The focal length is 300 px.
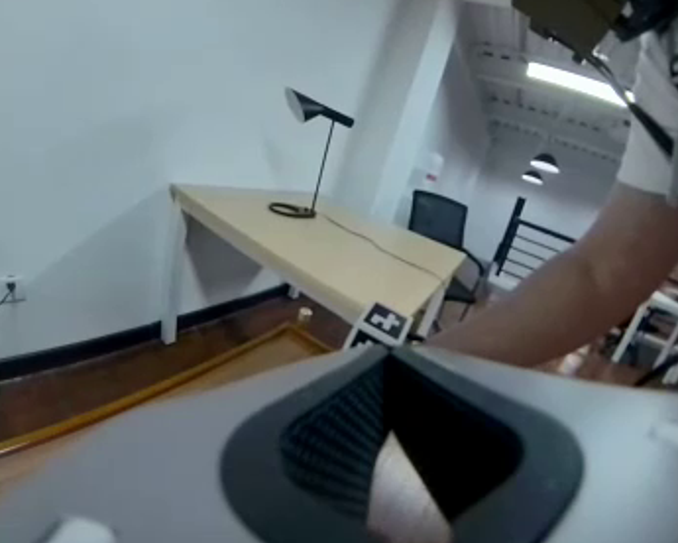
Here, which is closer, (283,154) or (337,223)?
(337,223)

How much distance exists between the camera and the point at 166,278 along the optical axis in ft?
3.812

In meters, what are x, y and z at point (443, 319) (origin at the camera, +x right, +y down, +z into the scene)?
(0.877, 0.433, 2.480)

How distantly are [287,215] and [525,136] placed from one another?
206.91 inches

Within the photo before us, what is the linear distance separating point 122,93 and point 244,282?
1068 millimetres

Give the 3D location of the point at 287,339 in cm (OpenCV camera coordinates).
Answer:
(-10.5, 14.1, 62.1)

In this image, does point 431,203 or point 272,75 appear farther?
point 431,203

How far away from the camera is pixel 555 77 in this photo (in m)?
1.800

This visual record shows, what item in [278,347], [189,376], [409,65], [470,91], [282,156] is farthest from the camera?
[470,91]

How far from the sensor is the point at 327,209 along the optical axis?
1400 mm

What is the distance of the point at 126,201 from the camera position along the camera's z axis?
89.7cm

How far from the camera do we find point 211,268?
4.418 ft

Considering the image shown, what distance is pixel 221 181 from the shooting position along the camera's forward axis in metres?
1.174

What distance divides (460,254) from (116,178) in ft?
4.689

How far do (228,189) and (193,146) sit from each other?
0.242m

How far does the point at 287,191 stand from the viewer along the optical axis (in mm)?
1512

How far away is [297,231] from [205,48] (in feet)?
2.412

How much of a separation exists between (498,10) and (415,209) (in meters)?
2.266

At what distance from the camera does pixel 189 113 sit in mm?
906

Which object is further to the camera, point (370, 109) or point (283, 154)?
point (370, 109)

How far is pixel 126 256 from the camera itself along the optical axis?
39.09 inches

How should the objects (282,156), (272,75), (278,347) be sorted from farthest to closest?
(282,156) > (272,75) > (278,347)

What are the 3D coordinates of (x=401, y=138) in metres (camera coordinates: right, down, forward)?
(0.429, -0.899, 1.846)
